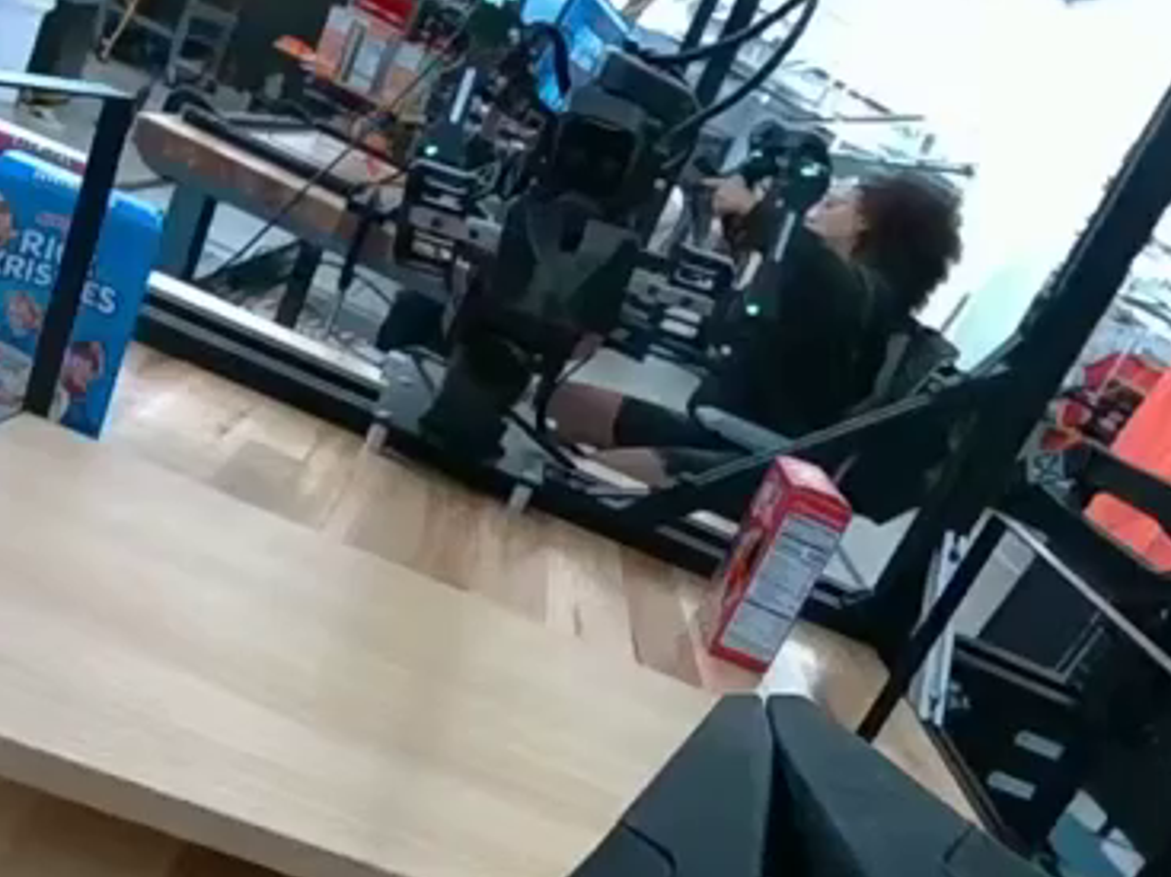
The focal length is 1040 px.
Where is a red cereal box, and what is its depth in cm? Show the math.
Location: (796, 515)
Edge pixels: (727, 659), (820, 473)
Span in pixels = √((820 - 727)² + (659 - 473)²) = 208 px
Real span ≈ 13.3 cm
Depth = focal length × real span / span in pixels = 1040 × 13.3 / 208 = 66.5 cm
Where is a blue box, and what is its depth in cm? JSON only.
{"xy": [23, 196], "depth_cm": 45.7}
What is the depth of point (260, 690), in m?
0.338
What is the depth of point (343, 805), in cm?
30.7
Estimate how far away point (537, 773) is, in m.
0.371
